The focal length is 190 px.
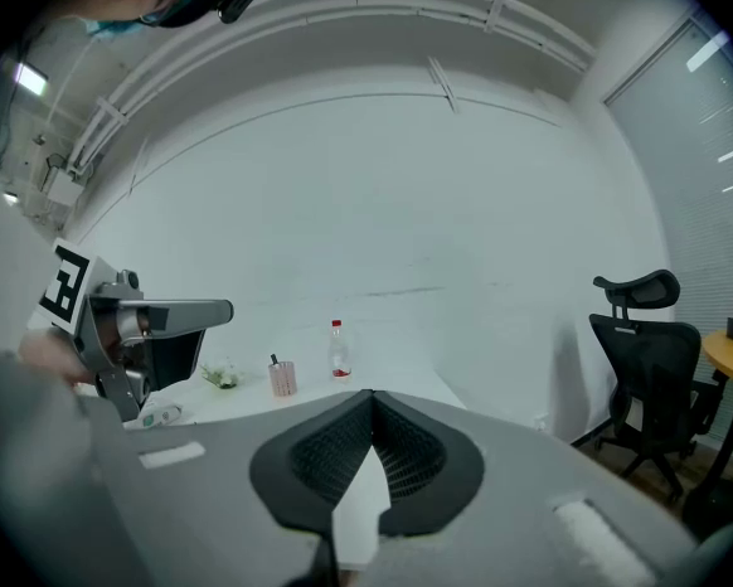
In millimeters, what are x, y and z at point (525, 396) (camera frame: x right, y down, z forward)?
(676, 433, 594)

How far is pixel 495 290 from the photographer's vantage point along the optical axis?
2.124ft

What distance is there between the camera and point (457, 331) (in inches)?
25.56

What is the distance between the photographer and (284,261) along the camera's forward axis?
2.372 ft

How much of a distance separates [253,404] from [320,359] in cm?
27.9

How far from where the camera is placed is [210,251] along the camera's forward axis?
0.757 m

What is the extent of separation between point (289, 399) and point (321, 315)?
1.023 ft

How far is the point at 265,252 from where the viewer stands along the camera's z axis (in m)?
0.732

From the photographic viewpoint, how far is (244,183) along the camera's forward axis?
76.3 cm

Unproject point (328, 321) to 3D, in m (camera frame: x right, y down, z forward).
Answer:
(-0.143, 0.105, 0.693)

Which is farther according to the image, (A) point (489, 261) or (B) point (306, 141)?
(B) point (306, 141)

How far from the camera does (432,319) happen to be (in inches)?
26.04

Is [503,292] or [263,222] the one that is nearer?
[503,292]

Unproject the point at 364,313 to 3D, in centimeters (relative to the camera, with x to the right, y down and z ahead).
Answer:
(-0.7, 7.1, 68.4)

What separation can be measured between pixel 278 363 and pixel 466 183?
1.009m

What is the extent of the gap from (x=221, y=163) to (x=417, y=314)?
1.267 metres

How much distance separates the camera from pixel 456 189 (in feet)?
2.251

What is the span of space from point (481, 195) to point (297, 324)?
913 mm

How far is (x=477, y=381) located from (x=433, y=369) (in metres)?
0.191

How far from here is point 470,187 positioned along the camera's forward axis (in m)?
0.682

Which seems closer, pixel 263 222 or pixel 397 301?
pixel 397 301
